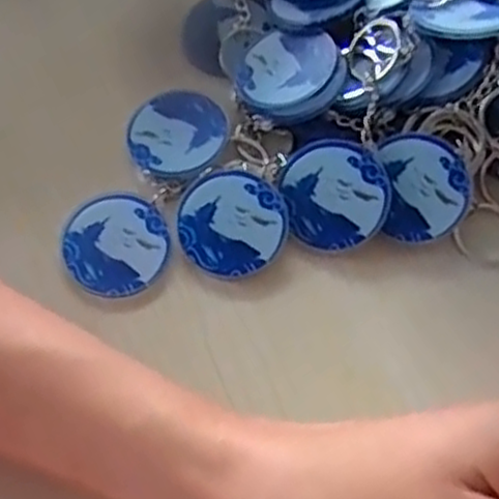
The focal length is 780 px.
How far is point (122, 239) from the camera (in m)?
0.286
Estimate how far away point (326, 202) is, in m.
0.284
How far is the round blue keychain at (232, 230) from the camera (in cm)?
28.6
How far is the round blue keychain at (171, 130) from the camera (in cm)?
30.1
